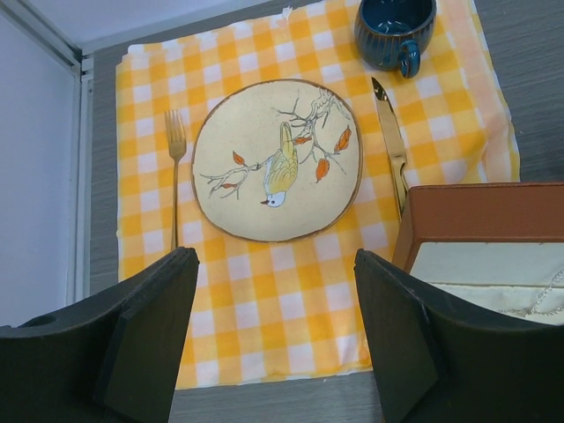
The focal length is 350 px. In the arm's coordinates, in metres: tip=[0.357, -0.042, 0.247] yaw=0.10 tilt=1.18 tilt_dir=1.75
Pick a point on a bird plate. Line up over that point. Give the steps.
Bird plate: pixel (277, 159)
Spot straight below the gripper: (320, 293)
Offset right in the image ≈ -0.043 m
Offset up in the image ≈ 0.151 m
Image right, in the arm's axes = (cos(yaw), sin(yaw)) = (cos(0.10), sin(0.10)) = (0.995, 0.100)
Image up, in the arm's axes = (-sin(yaw), cos(yaw)) = (-0.100, 0.995)
Move = offset right × image right + offset up × image up = -0.043 × (0.995, 0.100) + 0.151 × (-0.100, 0.995) = (-0.058, 0.146) m
Goal = tip + move = (0.357, -0.042) + (-0.058, 0.146) = (0.299, 0.104) m
Length of the move = √((-0.058)² + 0.146²) = 0.157 m
Lined up before the move (within 0.02 m)? 0.157 ≥ 0.02, so no
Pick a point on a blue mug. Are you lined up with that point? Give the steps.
Blue mug: pixel (382, 50)
Spot straight below the gripper: (320, 293)
Offset right in the image ≈ 0.082 m
Offset up in the image ≈ 0.252 m
Image right, in the arm's axes = (cos(yaw), sin(yaw)) = (cos(0.10), sin(0.10)) = (0.995, 0.100)
Image up, in the arm's axes = (-sin(yaw), cos(yaw)) = (-0.100, 0.995)
Move = offset right × image right + offset up × image up = 0.082 × (0.995, 0.100) + 0.252 × (-0.100, 0.995) = (0.056, 0.259) m
Goal = tip + move = (0.357, -0.042) + (0.056, 0.259) = (0.413, 0.217) m
Length of the move = √(0.056² + 0.259²) = 0.265 m
Lined up (within 0.02 m)? 0.265 ≥ 0.02, so no
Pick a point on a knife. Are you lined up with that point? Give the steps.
Knife: pixel (389, 122)
Spot straight below the gripper: (320, 293)
Offset right in the image ≈ 0.086 m
Offset up in the image ≈ 0.187 m
Image right, in the arm's axes = (cos(yaw), sin(yaw)) = (cos(0.10), sin(0.10)) = (0.995, 0.100)
Image up, in the arm's axes = (-sin(yaw), cos(yaw)) = (-0.100, 0.995)
Move = offset right × image right + offset up × image up = 0.086 × (0.995, 0.100) + 0.187 × (-0.100, 0.995) = (0.067, 0.195) m
Goal = tip + move = (0.357, -0.042) + (0.067, 0.195) = (0.424, 0.153) m
Length of the move = √(0.067² + 0.195²) = 0.206 m
Lined up (within 0.02 m)? 0.206 ≥ 0.02, so no
